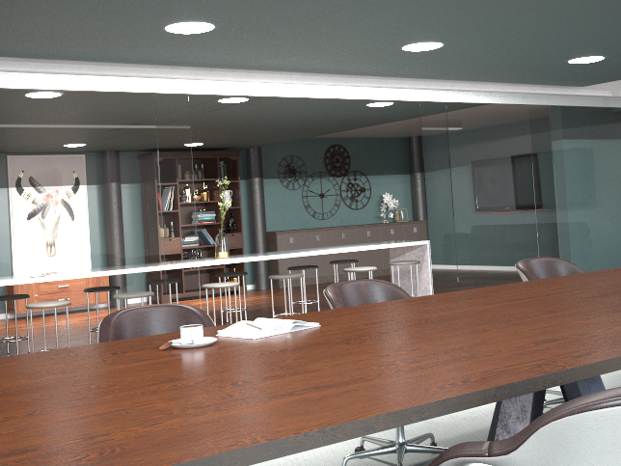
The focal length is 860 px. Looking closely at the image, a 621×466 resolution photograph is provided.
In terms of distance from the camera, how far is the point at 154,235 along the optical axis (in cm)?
531

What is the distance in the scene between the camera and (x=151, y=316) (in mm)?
3168

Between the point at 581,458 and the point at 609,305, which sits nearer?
the point at 581,458

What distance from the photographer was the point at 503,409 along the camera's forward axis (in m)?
2.78

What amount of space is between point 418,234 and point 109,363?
11920 millimetres

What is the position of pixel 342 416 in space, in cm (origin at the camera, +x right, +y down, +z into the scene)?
(6, 32, 153)

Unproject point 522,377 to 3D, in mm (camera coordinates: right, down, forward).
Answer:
(432, 294, 1772)

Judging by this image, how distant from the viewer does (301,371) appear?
78.0 inches

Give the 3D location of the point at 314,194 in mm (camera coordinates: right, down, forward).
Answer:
(66, -601, 13259)

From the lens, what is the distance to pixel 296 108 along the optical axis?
7.85m

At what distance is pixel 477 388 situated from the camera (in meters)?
1.70

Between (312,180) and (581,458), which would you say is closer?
(581,458)

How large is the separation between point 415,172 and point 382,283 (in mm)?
10644

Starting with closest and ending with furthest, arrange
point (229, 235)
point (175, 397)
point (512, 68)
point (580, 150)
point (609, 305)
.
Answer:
point (175, 397)
point (609, 305)
point (512, 68)
point (580, 150)
point (229, 235)

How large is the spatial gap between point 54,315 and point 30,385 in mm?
3039

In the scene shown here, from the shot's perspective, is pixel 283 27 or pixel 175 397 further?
pixel 283 27

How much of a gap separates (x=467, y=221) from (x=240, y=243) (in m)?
5.45

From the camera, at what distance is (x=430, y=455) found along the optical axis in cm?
372

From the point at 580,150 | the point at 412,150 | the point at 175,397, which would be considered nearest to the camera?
the point at 175,397

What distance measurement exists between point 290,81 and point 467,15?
5.63ft

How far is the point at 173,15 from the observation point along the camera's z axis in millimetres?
3968

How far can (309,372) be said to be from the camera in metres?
1.96

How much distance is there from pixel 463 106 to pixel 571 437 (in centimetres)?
575
